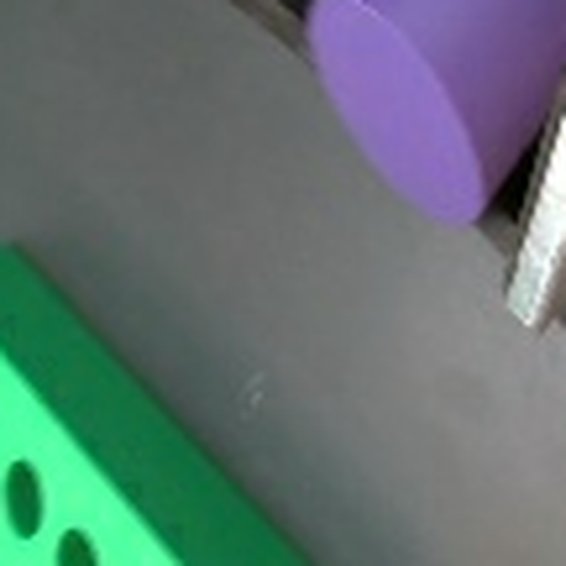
Along the camera's viewing axis, pixel (217, 290) is 31.3 cm out.
Measured from the camera, the farther of pixel (458, 65) and pixel (243, 458) is pixel (243, 458).
Pixel (458, 65) and pixel (217, 290) are 17.1 cm apart.
The depth of pixel (212, 49) is 31.0 cm.
The distance from pixel (212, 49) to pixel (207, 34) is 0.6 cm.
As for pixel (406, 65) and pixel (332, 327), the farther away is pixel (332, 327).
